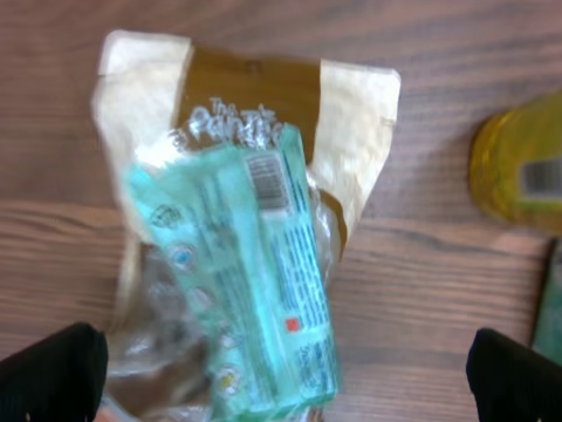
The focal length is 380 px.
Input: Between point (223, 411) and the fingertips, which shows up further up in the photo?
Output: the fingertips
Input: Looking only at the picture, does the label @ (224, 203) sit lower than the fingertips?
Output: no
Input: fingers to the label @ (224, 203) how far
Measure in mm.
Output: 77 mm
